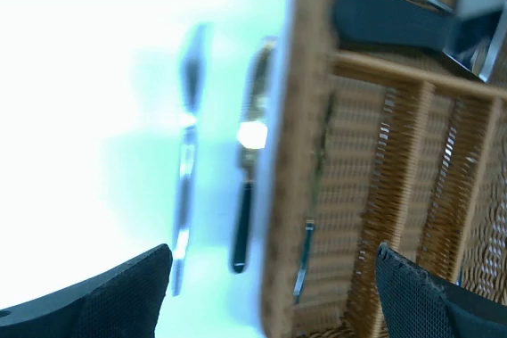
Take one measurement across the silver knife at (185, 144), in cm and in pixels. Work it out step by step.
Physical span ≈ 21.0 cm
Edge pixels: (174, 295), (195, 30)
Span in pixels = sqrt((195 - 174)^2 + (295 - 30)^2) = 266 px
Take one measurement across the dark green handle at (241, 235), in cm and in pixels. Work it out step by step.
Physical span ≈ 8.1 cm
Edge pixels: (237, 272), (248, 182)
Span in pixels = sqrt((248 - 237)^2 + (272 - 182)^2) = 91 px
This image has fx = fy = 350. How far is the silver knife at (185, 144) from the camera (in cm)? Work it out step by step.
Depth = focal length * physical span / span in pixels = 350 * 21.0 / 266 = 27.6 cm
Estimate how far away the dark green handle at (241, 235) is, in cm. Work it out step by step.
Depth = focal length * physical span / span in pixels = 350 * 8.1 / 91 = 31.2 cm
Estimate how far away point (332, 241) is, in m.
0.339
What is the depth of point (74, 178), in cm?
24.5
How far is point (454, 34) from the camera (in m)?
0.286
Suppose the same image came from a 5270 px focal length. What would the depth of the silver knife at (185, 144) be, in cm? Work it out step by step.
Depth = focal length * physical span / span in pixels = 5270 * 21.0 / 266 = 416.1 cm
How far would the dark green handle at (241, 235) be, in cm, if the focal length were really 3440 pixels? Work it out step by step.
Depth = focal length * physical span / span in pixels = 3440 * 8.1 / 91 = 306.2 cm
